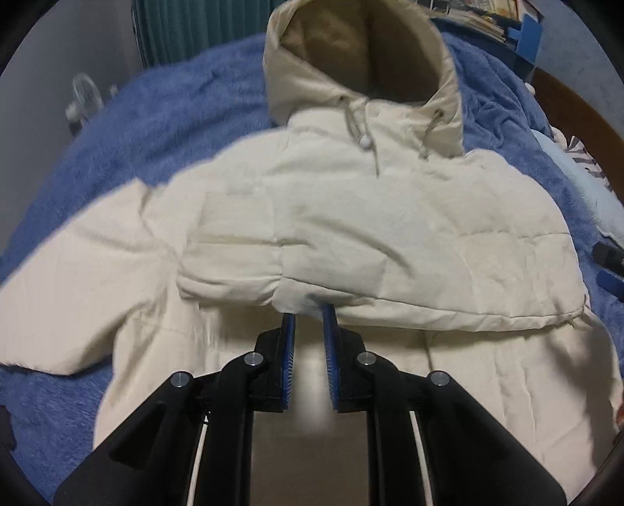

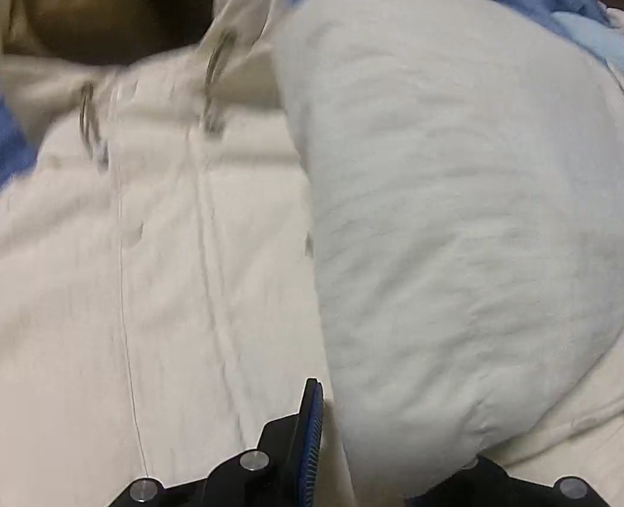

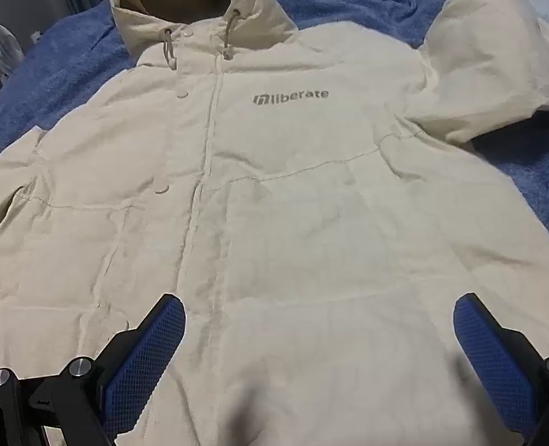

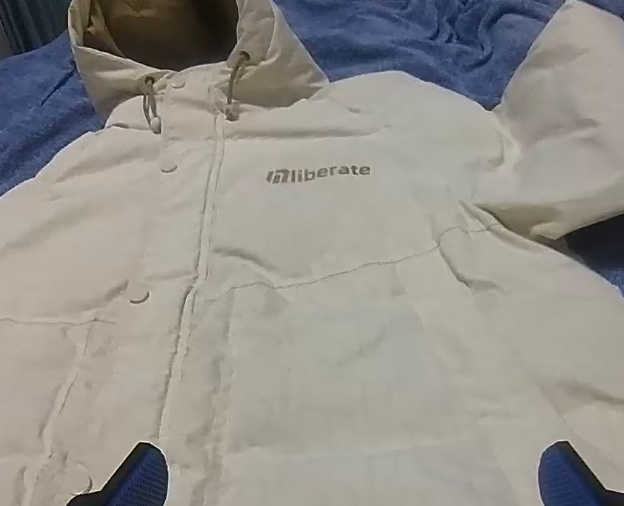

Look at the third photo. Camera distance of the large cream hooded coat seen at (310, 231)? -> 22.7 cm
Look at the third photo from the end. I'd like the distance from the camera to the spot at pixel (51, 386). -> 14.4 cm
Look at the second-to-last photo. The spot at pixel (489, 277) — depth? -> 15.5 cm
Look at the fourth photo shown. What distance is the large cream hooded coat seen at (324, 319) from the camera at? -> 25.5 cm
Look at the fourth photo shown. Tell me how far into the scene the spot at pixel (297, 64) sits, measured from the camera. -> 44.3 cm
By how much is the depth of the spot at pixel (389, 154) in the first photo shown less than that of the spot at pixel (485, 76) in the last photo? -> 26.0 cm
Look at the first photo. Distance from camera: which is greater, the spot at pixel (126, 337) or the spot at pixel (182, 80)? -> the spot at pixel (182, 80)
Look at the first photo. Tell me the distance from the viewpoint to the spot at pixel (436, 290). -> 14.6 cm
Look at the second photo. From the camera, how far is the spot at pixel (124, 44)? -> 25.2 cm
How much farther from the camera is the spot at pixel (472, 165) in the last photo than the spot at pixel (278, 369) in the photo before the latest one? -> 18.6 cm
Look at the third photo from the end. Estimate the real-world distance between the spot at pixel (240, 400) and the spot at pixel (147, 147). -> 17.0 cm
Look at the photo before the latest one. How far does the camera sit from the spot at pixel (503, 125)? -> 21.4 cm
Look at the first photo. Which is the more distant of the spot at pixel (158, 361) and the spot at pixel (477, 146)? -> the spot at pixel (477, 146)
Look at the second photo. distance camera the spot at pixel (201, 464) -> 12.2 cm
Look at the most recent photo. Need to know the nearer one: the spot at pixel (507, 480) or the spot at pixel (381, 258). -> the spot at pixel (507, 480)
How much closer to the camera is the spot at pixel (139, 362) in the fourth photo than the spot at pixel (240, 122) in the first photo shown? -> 8.0 cm
